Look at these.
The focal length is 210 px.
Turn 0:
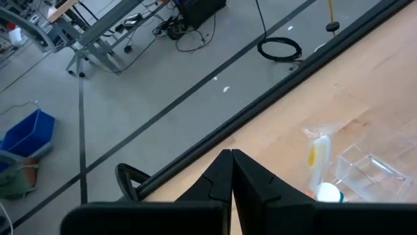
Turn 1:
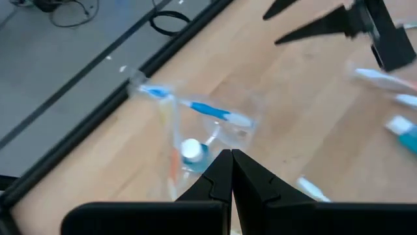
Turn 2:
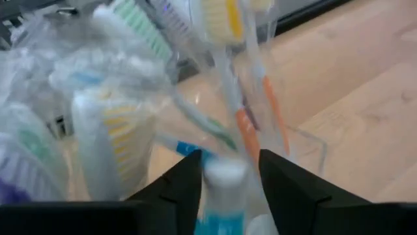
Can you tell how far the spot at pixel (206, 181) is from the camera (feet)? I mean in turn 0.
The camera is separated from the spot at pixel (206, 181) by 0.2 feet.
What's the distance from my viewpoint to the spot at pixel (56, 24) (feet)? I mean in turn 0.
The distance from the camera to the spot at pixel (56, 24) is 6.6 feet.
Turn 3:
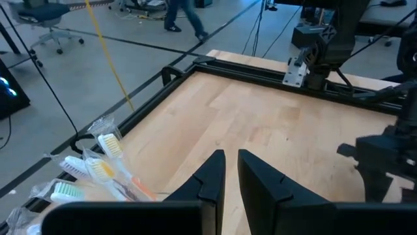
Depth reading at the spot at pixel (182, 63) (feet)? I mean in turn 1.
The spot at pixel (182, 63) is at a depth of 1.3 feet.
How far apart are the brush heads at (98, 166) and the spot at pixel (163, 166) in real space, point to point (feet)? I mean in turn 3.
The segment joining the brush heads at (98, 166) and the spot at pixel (163, 166) has a length of 0.7 feet.
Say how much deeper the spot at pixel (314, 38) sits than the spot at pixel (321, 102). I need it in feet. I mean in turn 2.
Compared with the spot at pixel (321, 102), the spot at pixel (314, 38) is farther from the lens by 0.3 feet.
